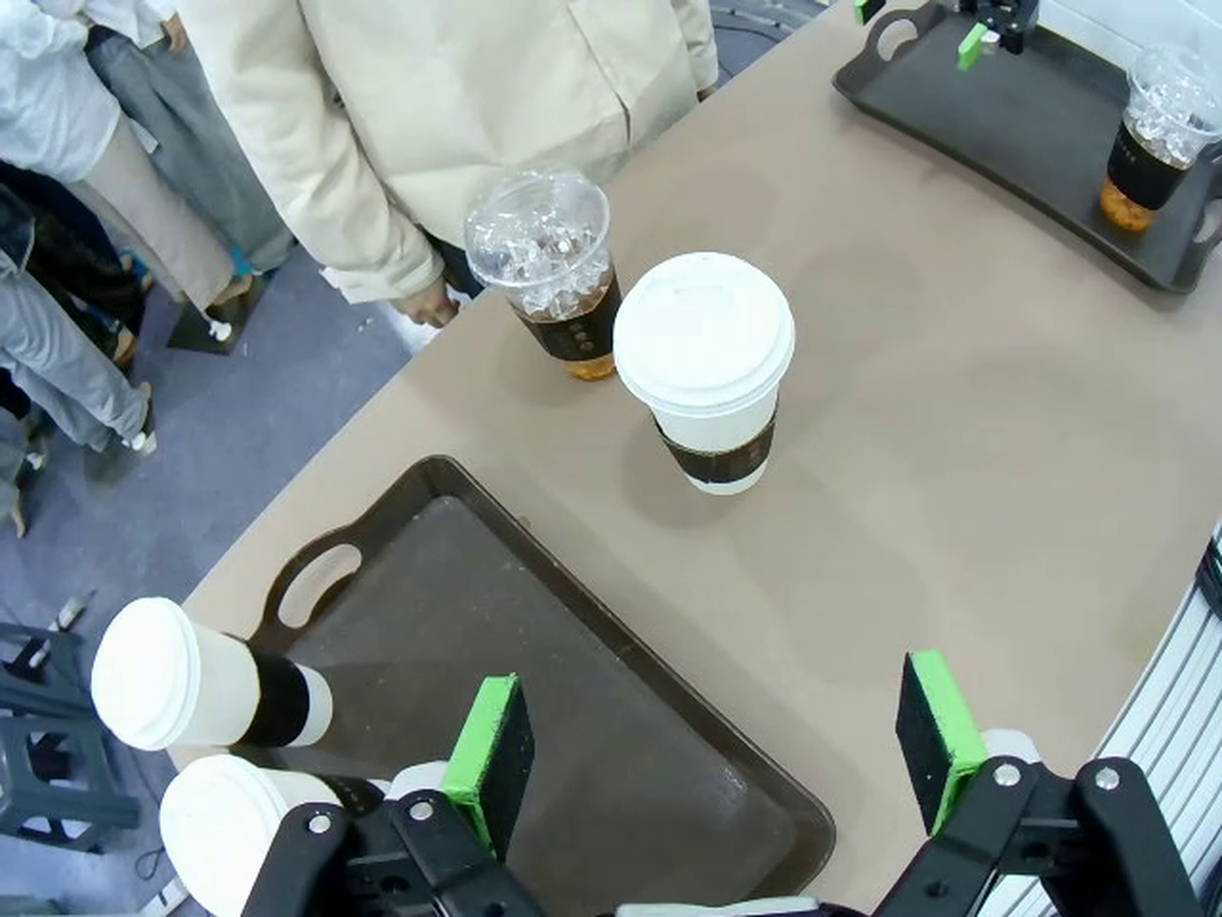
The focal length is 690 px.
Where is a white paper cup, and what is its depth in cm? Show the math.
Pixel: (707, 319)
Endpoints: (616, 349), (777, 387)
Size in the image = √((777 − 616)² + (387 − 349)²) = 165 px
Actual size ≈ 8.1 cm
Depth = focal length × actual size / size in the image = 690 × 8.1 / 165 = 33.9 cm
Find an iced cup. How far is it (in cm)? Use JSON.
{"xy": [537, 230], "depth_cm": 38.0}
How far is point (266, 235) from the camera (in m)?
1.856
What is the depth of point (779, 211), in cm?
54.7
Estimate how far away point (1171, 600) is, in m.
0.364
